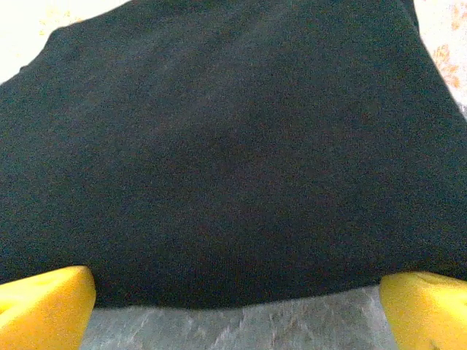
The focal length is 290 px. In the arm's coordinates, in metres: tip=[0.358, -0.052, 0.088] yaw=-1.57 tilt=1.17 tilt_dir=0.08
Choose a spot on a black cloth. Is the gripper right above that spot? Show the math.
Black cloth: pixel (213, 153)
Spot straight below the gripper: (240, 285)
Gap right in the image ≈ -0.007 m
Gap up in the image ≈ 0.048 m
Image right, in the arm's axes = (cos(yaw), sin(yaw)) = (cos(-1.57), sin(-1.57)) = (0.001, -1.000)
Image up, in the arm's axes = (-sin(yaw), cos(yaw)) = (1.000, 0.001)
Move = gap right × image right + gap up × image up = -0.007 × (0.001, -1.000) + 0.048 × (1.000, 0.001) = (0.048, 0.007) m
Target = tip + move = (0.358, -0.052) + (0.048, 0.007) = (0.406, -0.045) m
Length of the move = √(0.048² + 0.007²) = 0.049 m
Lined up (within 0.02 m)? 0.049 ≥ 0.02, so no
